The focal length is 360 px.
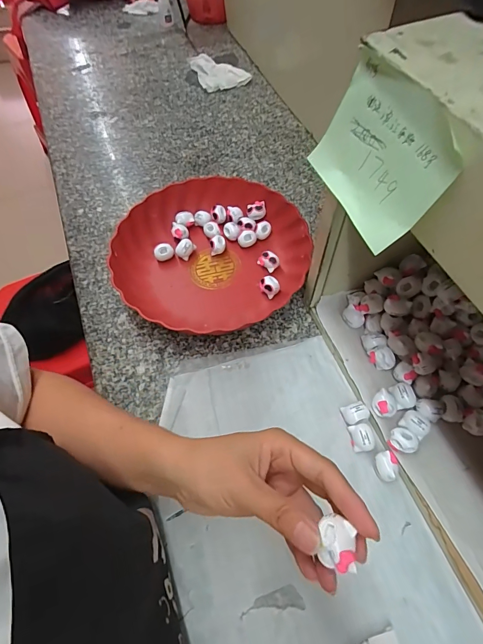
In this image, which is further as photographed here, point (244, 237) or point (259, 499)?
point (244, 237)

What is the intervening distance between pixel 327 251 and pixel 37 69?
0.88 meters

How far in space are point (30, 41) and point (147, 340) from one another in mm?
1017

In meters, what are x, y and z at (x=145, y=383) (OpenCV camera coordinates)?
(-0.108, 0.069, 0.399)

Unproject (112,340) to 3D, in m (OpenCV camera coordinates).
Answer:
(-0.157, 0.022, 0.429)

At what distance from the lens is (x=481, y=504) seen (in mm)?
313

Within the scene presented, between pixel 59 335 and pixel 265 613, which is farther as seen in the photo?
pixel 59 335

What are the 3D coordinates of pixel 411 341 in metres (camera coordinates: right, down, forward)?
(0.173, 0.020, 0.362)

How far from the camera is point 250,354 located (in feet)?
1.33

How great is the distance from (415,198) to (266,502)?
0.614ft

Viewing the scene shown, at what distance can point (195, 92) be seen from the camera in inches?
28.22

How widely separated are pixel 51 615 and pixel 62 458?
0.09 metres

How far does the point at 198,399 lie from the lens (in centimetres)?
38.8

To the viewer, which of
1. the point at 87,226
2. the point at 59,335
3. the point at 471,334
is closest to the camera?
the point at 471,334

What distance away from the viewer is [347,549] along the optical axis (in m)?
0.18

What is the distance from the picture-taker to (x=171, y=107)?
2.286ft

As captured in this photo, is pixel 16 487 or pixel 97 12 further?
pixel 97 12

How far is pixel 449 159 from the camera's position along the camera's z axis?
17.0cm

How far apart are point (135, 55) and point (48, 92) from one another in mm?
218

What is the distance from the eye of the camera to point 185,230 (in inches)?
19.32

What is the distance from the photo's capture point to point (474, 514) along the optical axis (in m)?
0.31

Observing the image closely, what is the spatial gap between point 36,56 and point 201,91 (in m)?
0.46

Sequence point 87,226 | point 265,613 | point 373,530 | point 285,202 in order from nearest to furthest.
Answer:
point 373,530 → point 265,613 → point 285,202 → point 87,226
